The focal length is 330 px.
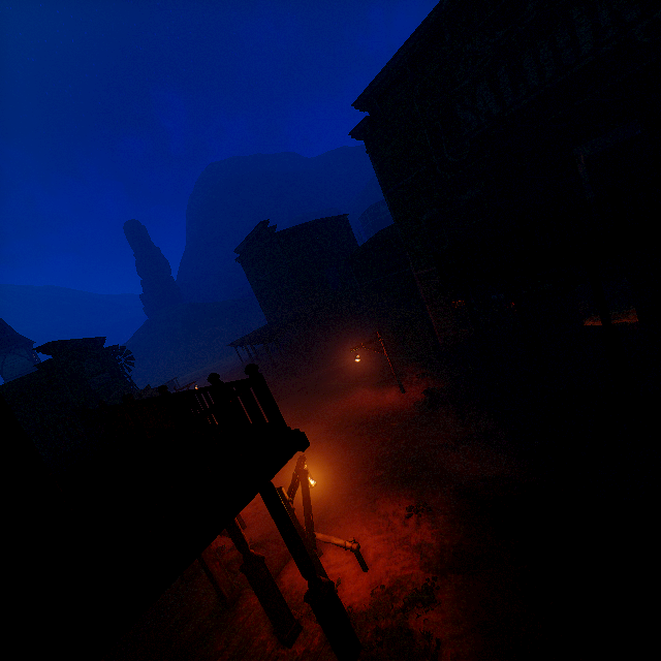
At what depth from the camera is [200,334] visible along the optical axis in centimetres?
7000

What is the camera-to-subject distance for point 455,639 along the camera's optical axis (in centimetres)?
579

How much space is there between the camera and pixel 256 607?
6848 mm

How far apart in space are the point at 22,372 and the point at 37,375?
103ft

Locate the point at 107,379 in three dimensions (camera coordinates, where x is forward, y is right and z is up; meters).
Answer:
(21.72, -14.63, -3.22)

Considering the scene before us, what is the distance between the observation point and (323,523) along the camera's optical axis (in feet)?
32.4

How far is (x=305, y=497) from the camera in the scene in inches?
269

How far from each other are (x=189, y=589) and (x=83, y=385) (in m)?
14.0

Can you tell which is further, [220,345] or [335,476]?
[220,345]

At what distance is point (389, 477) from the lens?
10.6 metres

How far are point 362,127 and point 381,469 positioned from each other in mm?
14005

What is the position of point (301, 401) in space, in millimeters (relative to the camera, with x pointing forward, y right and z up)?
(21125, -1881, -4522)

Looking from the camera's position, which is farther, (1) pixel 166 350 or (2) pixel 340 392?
(1) pixel 166 350

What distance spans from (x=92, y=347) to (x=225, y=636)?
20858mm

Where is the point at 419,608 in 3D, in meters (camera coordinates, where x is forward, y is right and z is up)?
(6.52, 1.76, -5.49)

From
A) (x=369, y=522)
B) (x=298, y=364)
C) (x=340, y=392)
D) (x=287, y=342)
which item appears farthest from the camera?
(x=287, y=342)

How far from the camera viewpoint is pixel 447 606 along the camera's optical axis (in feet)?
20.8

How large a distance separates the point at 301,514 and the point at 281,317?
24.7m

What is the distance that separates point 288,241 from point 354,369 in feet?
42.5

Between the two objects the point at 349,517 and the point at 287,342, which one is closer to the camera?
the point at 349,517

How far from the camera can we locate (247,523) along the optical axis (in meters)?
11.4

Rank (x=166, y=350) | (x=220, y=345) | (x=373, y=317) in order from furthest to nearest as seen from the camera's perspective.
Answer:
(x=166, y=350) → (x=220, y=345) → (x=373, y=317)

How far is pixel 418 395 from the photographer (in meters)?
15.2
